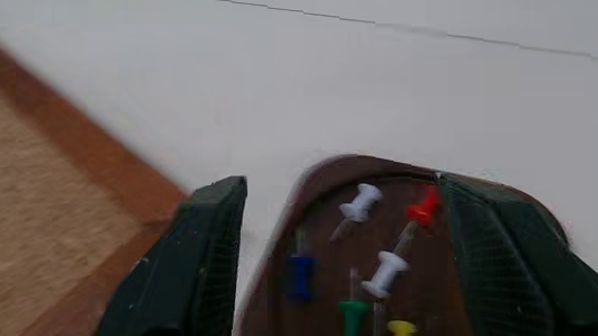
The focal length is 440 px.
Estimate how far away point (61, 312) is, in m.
0.135
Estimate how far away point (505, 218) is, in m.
0.074
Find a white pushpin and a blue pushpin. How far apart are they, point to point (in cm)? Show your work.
White pushpin: at (356, 210), depth ≈ 15.7 cm
Blue pushpin: at (299, 261), depth ≈ 14.7 cm
Difference in the image plane ≈ 2.6 cm
Depth difference = 15.7 − 14.7 = 1.0 cm
Straight-line distance = √(difference in the image plane² + depth difference²) = √(2.6² + 1.0²) = 2.8 cm
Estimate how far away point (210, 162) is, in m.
0.182
